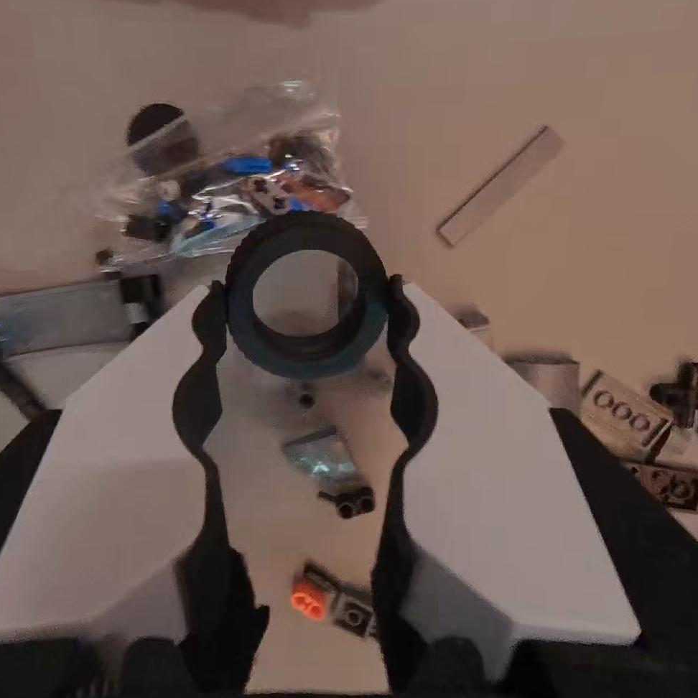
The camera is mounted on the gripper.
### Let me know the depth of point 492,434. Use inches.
3.5

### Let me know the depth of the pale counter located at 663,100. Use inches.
7.6

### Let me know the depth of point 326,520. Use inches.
9.1

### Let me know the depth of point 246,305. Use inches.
5.6

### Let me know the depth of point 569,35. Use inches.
7.4

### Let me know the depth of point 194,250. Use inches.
7.5

